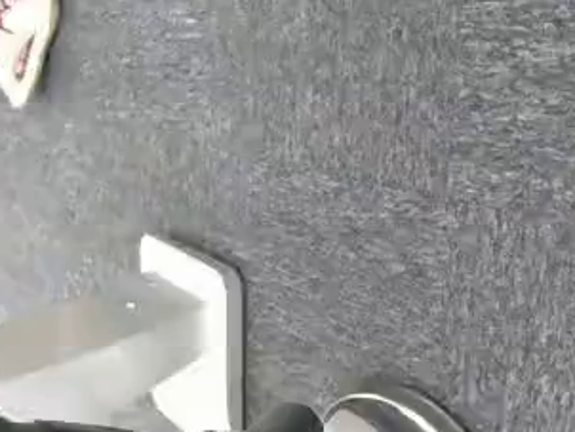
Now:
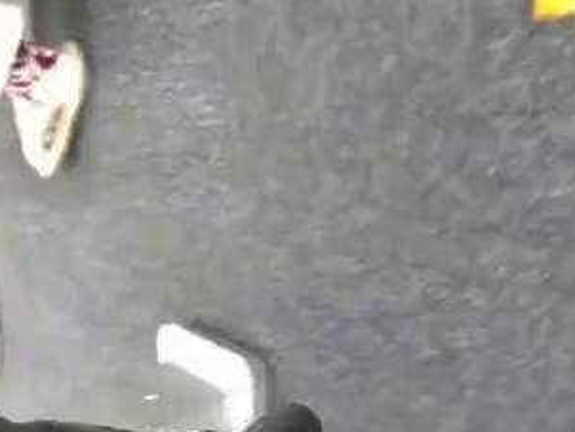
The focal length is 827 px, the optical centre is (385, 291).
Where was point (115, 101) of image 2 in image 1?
[94, 11]
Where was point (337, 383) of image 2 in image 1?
[309, 295]
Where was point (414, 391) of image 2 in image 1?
[382, 305]
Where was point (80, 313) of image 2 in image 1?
[59, 223]
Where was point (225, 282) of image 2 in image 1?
[203, 196]
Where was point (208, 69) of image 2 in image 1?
out of view
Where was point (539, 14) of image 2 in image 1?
out of view
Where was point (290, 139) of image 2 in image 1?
[269, 55]
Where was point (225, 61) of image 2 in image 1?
out of view
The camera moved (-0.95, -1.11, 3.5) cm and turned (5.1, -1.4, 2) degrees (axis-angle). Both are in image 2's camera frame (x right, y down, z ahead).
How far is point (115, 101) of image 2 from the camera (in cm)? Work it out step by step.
Match in image 1: (94, 11)
Lens distortion: small
Without the rotation = (94, 11) rotated by (-5.1, 1.4, -2) degrees = (115, 102)
Shift in y = 102 - 101 = 1 px, too small to triangulate
Depth by eye ~ 145.0 cm
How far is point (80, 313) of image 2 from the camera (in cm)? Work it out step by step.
Match in image 1: (59, 223)
Lens distortion: small
Without the rotation = (59, 223) rotated by (-5.1, 1.4, -2) degrees = (82, 308)
Shift in y = 308 - 313 = -5 px, too small to triangulate
Depth by eye ~ 172.0 cm
